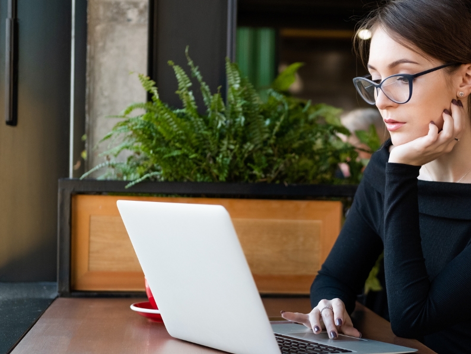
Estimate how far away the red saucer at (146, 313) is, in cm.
121.0
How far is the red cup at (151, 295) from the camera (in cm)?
125.8
